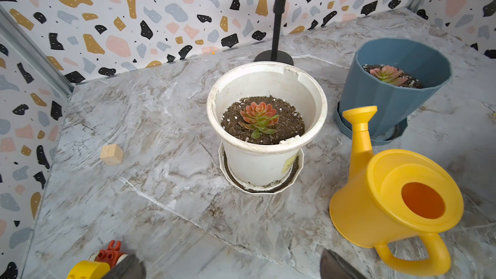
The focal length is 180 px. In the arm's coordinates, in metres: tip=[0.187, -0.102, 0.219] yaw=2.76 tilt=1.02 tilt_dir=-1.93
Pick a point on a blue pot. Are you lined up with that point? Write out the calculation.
Blue pot: at (383, 102)
Where the gripper would land if lowered vertically: (237, 272)
Gap right in the picture ≈ 0.242 m
Gap up in the picture ≈ 0.220 m
Picture right, in the arm's axes = (cos(yaw), sin(yaw)) = (cos(2.76), sin(2.76)) = (-0.928, 0.372)
Picture up, in the arm's axes = (-sin(yaw), cos(yaw)) = (-0.372, -0.928)
Move = gap right × picture right + gap up × picture up = 0.242 × (-0.928, 0.372) + 0.220 × (-0.372, -0.928) = (-0.306, -0.114) m
Target = tip + move = (0.187, -0.102) + (-0.306, -0.114) = (-0.119, -0.216) m
Length of the move = √((-0.306)² + (-0.114)²) = 0.327 m
Lined up (within 0.02 m)? 0.327 ≥ 0.02, so no
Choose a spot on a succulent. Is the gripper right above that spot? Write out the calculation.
Succulent: at (259, 117)
Where the gripper would land if lowered vertically: (237, 272)
Gap right in the picture ≈ 0.040 m
Gap up in the picture ≈ 0.191 m
Picture right, in the arm's axes = (cos(yaw), sin(yaw)) = (cos(2.76), sin(2.76)) = (-0.928, 0.372)
Picture up, in the arm's axes = (-sin(yaw), cos(yaw)) = (-0.372, -0.928)
Move = gap right × picture right + gap up × picture up = 0.040 × (-0.928, 0.372) + 0.191 × (-0.372, -0.928) = (-0.108, -0.162) m
Target = tip + move = (0.187, -0.102) + (-0.108, -0.162) = (0.079, -0.264) m
Length of the move = √((-0.108)² + (-0.162)²) = 0.195 m
Lined up (within 0.02 m)? 0.195 ≥ 0.02, so no
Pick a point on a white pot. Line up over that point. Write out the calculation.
White pot: at (259, 164)
Where the gripper would land if lowered vertically: (237, 272)
Gap right in the picture ≈ 0.036 m
Gap up in the picture ≈ 0.126 m
Picture right, in the arm's axes = (cos(yaw), sin(yaw)) = (cos(2.76), sin(2.76)) = (-0.928, 0.372)
Picture up, in the arm's axes = (-sin(yaw), cos(yaw)) = (-0.372, -0.928)
Move = gap right × picture right + gap up × picture up = 0.036 × (-0.928, 0.372) + 0.126 × (-0.372, -0.928) = (-0.080, -0.104) m
Target = tip + move = (0.187, -0.102) + (-0.080, -0.104) = (0.107, -0.206) m
Length of the move = √((-0.080)² + (-0.104)²) = 0.131 m
Lined up already (within 0.02 m)? 0.131 ≥ 0.02, so no
